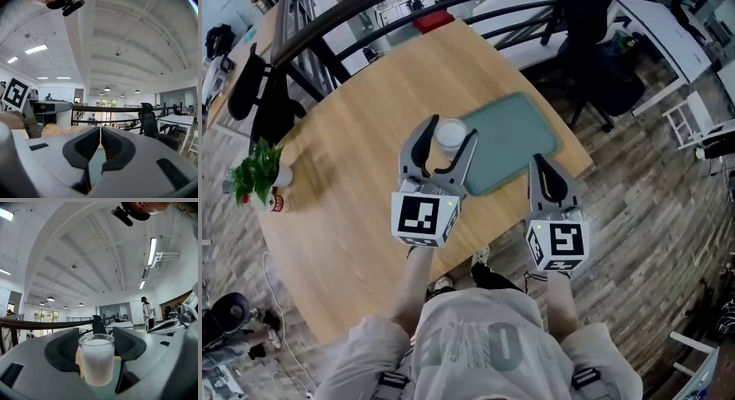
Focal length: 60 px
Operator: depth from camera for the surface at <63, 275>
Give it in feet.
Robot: In this image, the depth of the surface at <63, 275> is roughly 11.2 ft.
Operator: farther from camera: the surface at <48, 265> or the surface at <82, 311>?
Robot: Of the surface at <48, 265> and the surface at <82, 311>, the one farther from the camera is the surface at <82, 311>.
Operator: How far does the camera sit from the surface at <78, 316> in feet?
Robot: The surface at <78, 316> lies at roughly 22.8 ft from the camera.
